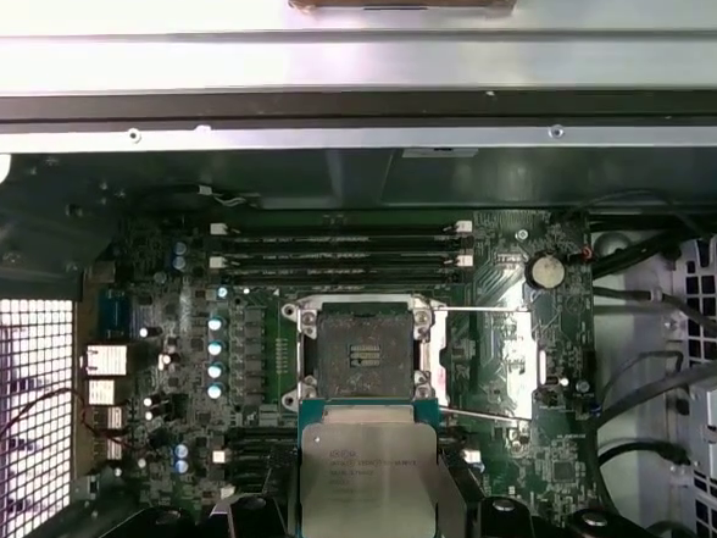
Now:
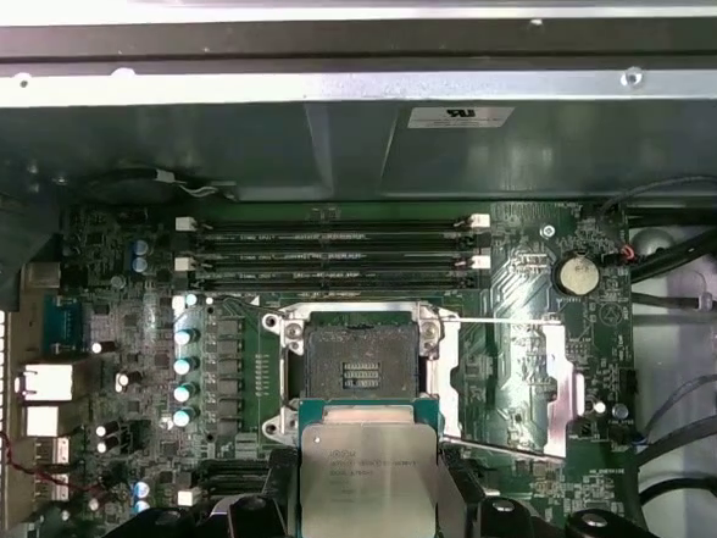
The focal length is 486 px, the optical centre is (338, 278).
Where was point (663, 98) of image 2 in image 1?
[578, 145]
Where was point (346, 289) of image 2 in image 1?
[352, 283]
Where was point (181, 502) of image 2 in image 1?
[215, 460]
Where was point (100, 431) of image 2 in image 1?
[147, 402]
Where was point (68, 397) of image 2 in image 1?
[123, 372]
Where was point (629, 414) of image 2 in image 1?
[590, 388]
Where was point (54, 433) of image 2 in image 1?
[111, 402]
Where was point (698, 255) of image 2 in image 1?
[650, 255]
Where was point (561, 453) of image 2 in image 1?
[528, 415]
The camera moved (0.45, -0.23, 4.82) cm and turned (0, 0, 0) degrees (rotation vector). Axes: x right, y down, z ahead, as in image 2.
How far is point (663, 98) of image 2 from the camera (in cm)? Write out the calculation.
Same point in image 1: (578, 145)
Lens distortion: small
Corrected for the turn = (578, 145) rotated by (0, 0, 0) degrees = (578, 145)
Disparity in x = 578 − 663 = -85 px
Pixels from centre = 578 − 338 = 240 px
Depth = (focal length × move right − pixels from centre × move ahead) ÷ disparity = (486 × 0.45 − 240 × 4.82) ÷ (-85) = (218.7 − 1156.8) ÷ (-85) = -938.1 ÷ (-85) = 11.0 cm
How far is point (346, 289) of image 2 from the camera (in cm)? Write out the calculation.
Same point in image 1: (352, 283)
Lens distortion: small
Corrected for the turn = (352, 283) rotated by (0, 0, 0) degrees = (352, 283)
Disparity in x = 352 − 346 = 6 px, too small to triangulate
Depth by eye ≈ 25.4 cm
